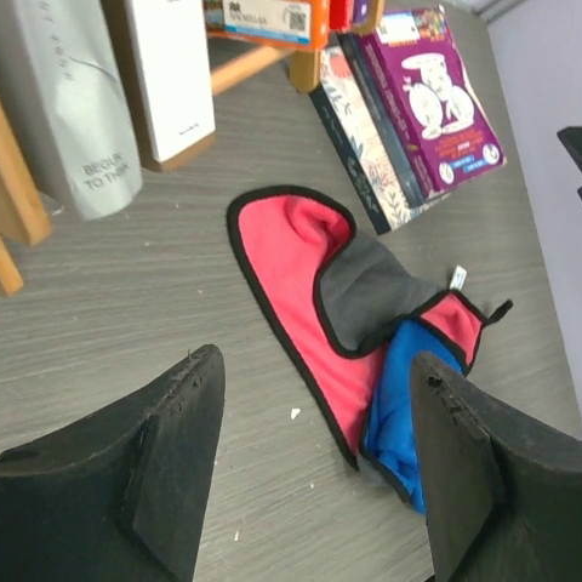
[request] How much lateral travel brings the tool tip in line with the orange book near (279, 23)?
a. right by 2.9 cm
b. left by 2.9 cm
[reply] b. left by 2.9 cm
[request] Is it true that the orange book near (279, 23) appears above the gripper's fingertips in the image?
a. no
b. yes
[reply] b. yes
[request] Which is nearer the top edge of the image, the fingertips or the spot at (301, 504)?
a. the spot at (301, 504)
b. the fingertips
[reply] b. the fingertips
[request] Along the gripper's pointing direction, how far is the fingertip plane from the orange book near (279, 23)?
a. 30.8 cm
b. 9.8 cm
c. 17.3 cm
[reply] a. 30.8 cm
